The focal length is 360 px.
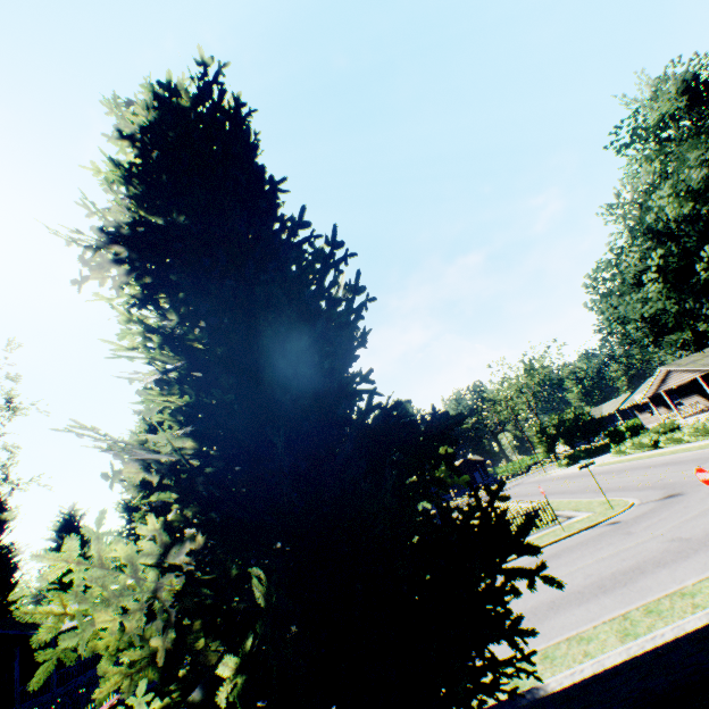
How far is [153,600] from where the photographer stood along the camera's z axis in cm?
496

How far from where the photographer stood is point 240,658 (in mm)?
2981

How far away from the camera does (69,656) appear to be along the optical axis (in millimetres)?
4413

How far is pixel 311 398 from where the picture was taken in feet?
19.3

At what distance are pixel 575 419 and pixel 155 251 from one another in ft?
196

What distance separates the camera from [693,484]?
57.9 feet

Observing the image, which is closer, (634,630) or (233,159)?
(233,159)

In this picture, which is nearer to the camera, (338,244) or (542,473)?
(338,244)

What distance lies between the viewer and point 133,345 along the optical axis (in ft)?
17.4

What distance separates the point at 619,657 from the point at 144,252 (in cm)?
1102

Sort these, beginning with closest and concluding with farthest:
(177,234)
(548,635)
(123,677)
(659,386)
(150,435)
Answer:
(123,677)
(150,435)
(177,234)
(548,635)
(659,386)

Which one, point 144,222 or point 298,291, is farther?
point 144,222

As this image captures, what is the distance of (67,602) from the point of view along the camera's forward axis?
4584mm

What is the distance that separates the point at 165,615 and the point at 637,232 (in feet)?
98.9

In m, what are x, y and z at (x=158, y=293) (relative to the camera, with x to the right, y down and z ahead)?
(-4.02, -1.24, 7.40)

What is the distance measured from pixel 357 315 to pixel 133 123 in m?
8.23

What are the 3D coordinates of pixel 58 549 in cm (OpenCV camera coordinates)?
(-3486, 2291, 4210)

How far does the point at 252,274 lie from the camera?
18.6 ft

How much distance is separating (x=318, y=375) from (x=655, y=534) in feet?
49.6

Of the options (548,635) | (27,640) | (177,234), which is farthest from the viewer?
(27,640)

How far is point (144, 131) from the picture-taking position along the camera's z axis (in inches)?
303

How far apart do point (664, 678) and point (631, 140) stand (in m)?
34.7

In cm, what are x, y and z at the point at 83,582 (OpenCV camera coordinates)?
(-296, 249, 391)
